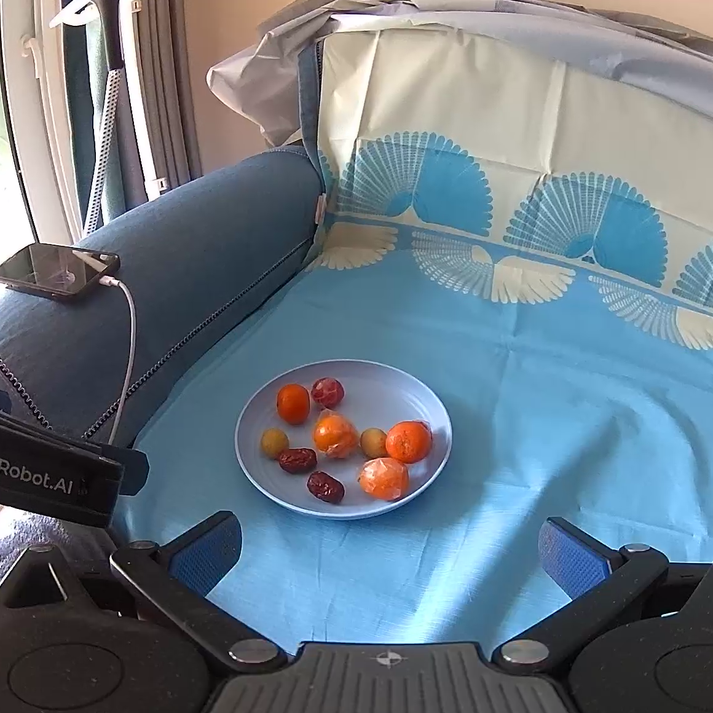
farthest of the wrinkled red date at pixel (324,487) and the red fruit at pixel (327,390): red fruit
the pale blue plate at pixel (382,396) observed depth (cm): 46.1
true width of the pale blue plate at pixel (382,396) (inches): 7.5
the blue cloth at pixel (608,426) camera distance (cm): 44.2
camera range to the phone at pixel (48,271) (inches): 13.7
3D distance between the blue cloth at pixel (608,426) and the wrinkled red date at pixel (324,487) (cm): 29.3
